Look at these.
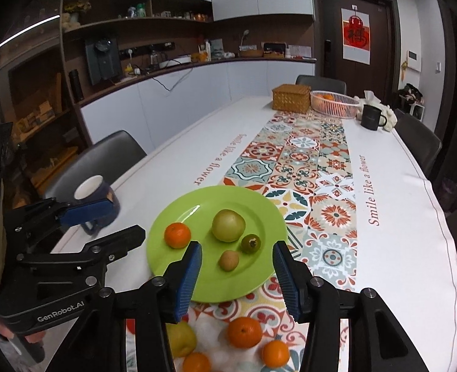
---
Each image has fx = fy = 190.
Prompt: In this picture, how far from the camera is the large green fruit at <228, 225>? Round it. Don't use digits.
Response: Twenty-six centimetres.

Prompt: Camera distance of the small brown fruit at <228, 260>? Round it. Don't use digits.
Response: Twenty-four centimetres.

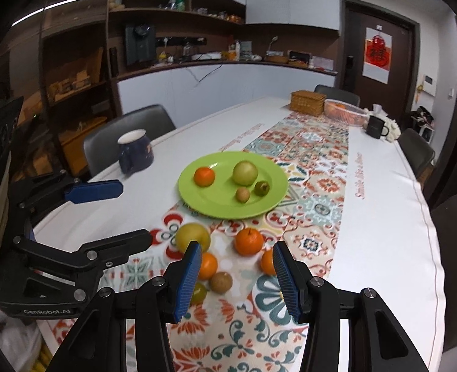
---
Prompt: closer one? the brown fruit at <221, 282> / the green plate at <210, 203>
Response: The brown fruit.

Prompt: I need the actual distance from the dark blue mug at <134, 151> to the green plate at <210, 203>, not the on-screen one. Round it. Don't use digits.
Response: Twenty-four centimetres.

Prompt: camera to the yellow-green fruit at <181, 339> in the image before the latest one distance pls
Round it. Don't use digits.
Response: Fourteen centimetres.

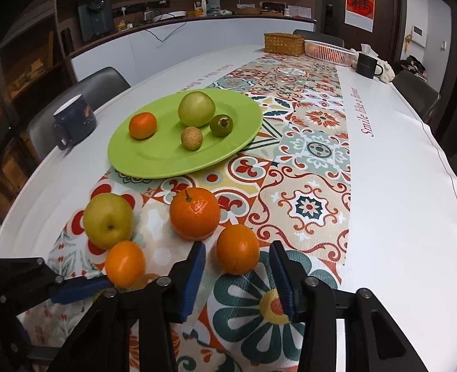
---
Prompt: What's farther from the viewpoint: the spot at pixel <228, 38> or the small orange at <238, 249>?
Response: The spot at pixel <228, 38>.

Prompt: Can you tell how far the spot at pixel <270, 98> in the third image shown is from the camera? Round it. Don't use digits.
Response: Thirty-two centimetres.

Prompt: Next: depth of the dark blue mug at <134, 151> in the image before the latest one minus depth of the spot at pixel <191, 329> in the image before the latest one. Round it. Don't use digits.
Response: Twenty-four centimetres.

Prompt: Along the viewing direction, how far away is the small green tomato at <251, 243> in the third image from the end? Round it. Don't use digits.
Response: Twenty-five centimetres.

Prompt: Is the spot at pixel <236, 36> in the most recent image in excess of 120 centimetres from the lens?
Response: Yep.

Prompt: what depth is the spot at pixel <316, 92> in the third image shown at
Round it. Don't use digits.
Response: Thirty-four centimetres.

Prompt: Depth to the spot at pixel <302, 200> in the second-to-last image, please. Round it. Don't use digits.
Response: Thirty-five centimetres.

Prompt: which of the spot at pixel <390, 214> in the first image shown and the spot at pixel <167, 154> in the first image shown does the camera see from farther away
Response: The spot at pixel <167, 154> in the first image shown.

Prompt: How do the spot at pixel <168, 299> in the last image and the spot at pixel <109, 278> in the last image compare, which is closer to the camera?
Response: The spot at pixel <168, 299> in the last image.

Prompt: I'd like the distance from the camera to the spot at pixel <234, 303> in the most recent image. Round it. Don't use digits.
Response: Twelve centimetres.

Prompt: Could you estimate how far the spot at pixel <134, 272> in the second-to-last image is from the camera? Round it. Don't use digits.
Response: Twenty-four centimetres.

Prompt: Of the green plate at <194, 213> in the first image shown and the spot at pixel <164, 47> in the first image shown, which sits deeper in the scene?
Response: The spot at pixel <164, 47> in the first image shown.

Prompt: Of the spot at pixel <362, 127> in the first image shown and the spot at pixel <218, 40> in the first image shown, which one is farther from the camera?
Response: The spot at pixel <218, 40> in the first image shown.

